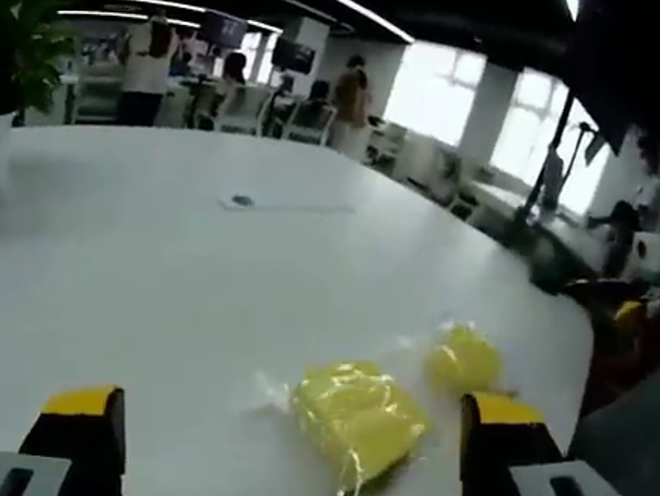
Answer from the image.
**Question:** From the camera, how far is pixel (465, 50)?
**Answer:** 4.32 m

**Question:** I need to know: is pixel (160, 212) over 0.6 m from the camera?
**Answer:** no

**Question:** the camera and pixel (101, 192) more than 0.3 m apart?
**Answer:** yes

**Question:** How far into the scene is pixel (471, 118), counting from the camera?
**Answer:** 4.46 m

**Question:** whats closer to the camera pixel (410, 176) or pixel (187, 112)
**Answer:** pixel (187, 112)

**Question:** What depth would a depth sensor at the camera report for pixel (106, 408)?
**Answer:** 0.08 m

